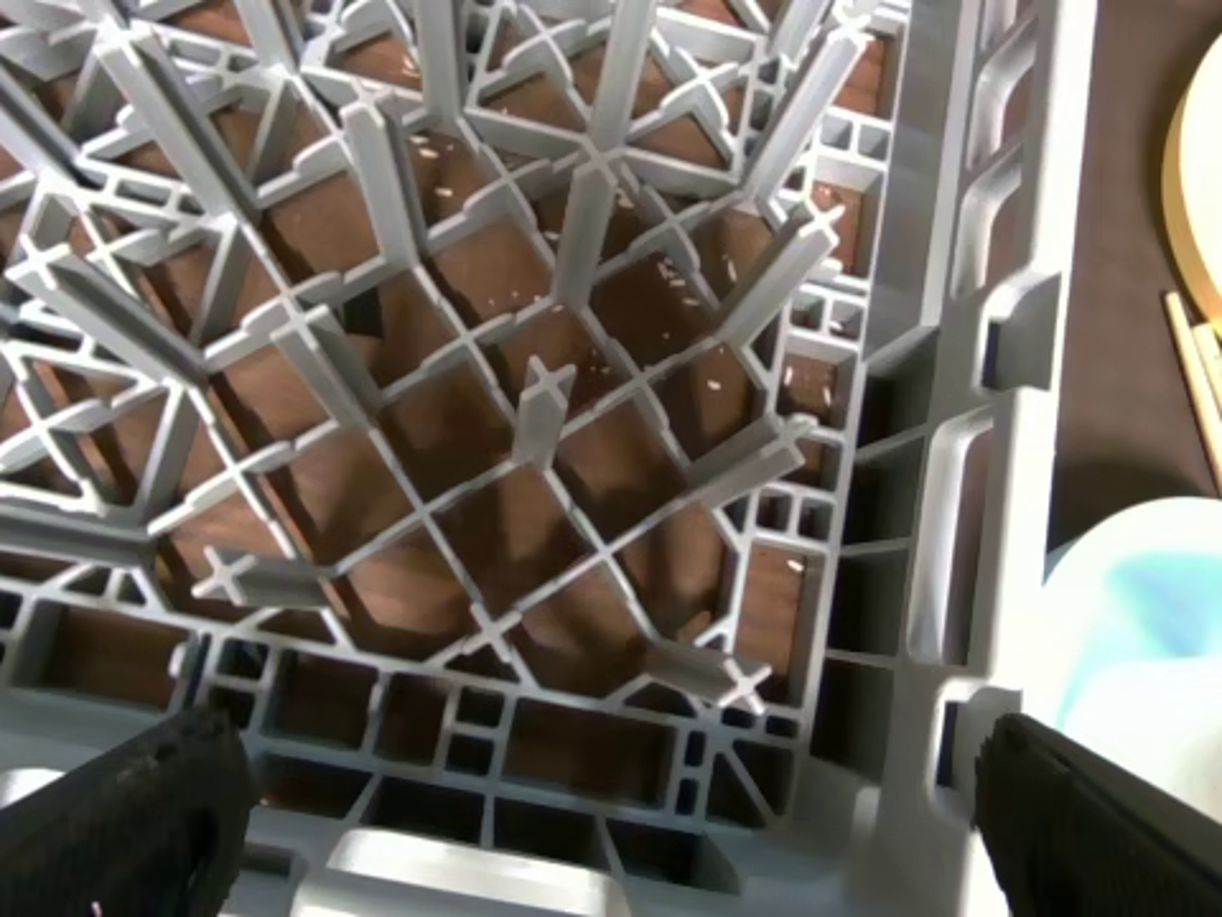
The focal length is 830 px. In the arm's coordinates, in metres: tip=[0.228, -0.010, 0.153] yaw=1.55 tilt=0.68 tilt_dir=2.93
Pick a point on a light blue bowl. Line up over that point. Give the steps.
Light blue bowl: at (1192, 582)
Spot straight below the gripper: (532, 679)
Gap right in the picture: about 0.191 m
Gap up in the picture: about 0.029 m
Picture right, in the arm's axes = (cos(yaw), sin(yaw)) = (cos(1.55), sin(1.55)) = (0.021, 1.000)
Picture up, in the arm's axes = (-sin(yaw), cos(yaw)) = (-1.000, 0.021)
Move = gap right * picture right + gap up * picture up = 0.191 * (0.021, 1.000) + 0.029 * (-1.000, 0.021) = (-0.025, 0.192) m
New position = tip + move = (0.228, -0.010) + (-0.025, 0.192) = (0.203, 0.182) m
Distance to move = sqrt((-0.025)^2 + 0.192^2) = 0.194 m
Lined up already (within 0.02 m)? 0.194 >= 0.02, so no
